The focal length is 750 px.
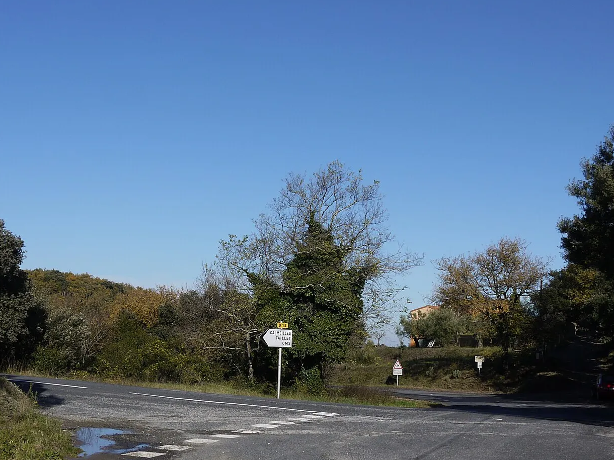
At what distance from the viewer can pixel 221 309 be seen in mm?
35729

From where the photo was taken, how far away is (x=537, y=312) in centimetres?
6303

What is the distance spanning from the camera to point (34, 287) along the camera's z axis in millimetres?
40334

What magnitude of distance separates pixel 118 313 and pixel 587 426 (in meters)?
41.8

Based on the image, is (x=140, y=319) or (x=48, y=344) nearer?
(x=48, y=344)

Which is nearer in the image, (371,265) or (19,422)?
(19,422)

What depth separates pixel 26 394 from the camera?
1585 centimetres

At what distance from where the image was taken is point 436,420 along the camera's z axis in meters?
18.2

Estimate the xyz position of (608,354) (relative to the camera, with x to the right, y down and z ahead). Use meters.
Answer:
(23.49, 9.72, 58.74)

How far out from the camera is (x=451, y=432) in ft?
50.6

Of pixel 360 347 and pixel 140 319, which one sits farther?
pixel 140 319

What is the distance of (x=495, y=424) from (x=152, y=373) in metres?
21.9

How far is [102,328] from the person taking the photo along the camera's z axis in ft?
146

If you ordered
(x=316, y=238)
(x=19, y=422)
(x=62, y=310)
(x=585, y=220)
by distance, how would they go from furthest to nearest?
(x=62, y=310), (x=316, y=238), (x=585, y=220), (x=19, y=422)

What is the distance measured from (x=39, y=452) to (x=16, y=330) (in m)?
24.2

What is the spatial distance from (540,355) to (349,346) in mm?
32895

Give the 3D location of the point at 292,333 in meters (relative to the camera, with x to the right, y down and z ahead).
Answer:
(-0.61, 4.37, 31.45)

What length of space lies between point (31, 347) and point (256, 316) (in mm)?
11366

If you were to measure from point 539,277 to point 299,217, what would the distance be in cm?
3601

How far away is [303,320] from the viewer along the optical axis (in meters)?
32.2

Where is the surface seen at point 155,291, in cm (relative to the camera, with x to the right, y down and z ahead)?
(-1542, 633, 7612)

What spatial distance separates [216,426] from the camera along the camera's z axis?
50.7ft

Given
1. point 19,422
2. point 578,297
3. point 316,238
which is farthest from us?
point 578,297
